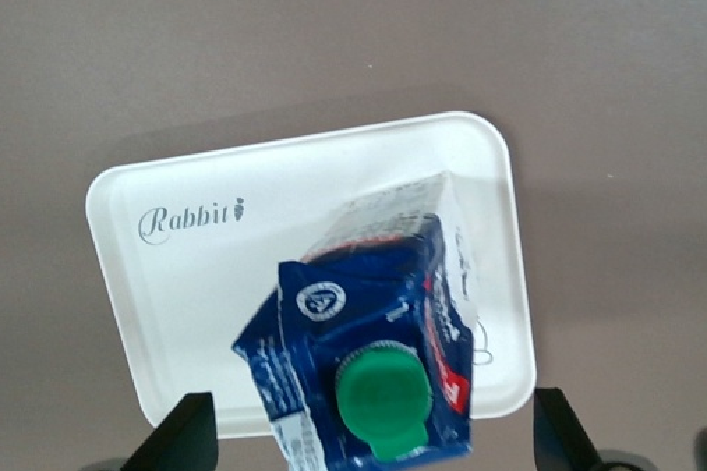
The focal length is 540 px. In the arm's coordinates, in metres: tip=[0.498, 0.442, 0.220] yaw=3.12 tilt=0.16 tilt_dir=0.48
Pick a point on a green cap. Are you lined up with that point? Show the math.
Green cap: at (381, 402)
Spot straight below the gripper: (382, 377)
Gap right in the picture ≈ 0.000 m
Gap up in the picture ≈ -0.007 m
Picture right, in the arm's axes = (cos(yaw), sin(yaw)) = (cos(3.12), sin(3.12)) = (-1.000, 0.022)
Picture up, in the arm's axes = (-sin(yaw), cos(yaw)) = (-0.022, -1.000)
Move = gap right × picture right + gap up × picture up = 0.000 × (-1.000, 0.022) + (-0.007) × (-0.022, -1.000) = (0.000, 0.007) m
New position = tip + move = (0.498, 0.442) + (0.000, 0.007) = (0.498, 0.449) m
Distance to move = √(0.000² + 0.007²) = 0.007 m
Lined up (within 0.02 m)? 0.007 < 0.02, so yes
